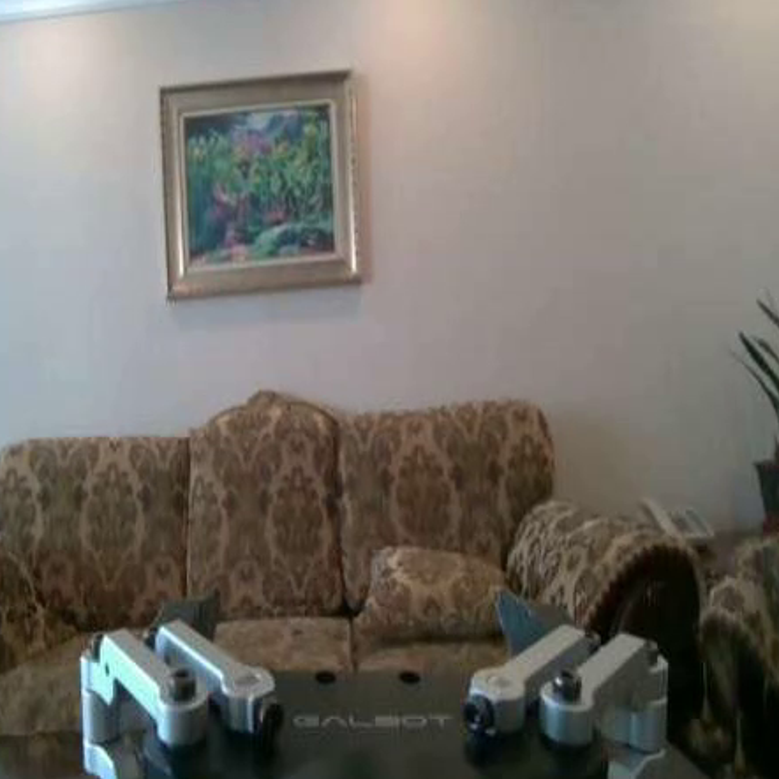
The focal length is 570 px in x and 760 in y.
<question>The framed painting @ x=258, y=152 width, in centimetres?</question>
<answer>77 cm</answer>
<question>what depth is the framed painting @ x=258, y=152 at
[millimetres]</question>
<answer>2321 mm</answer>
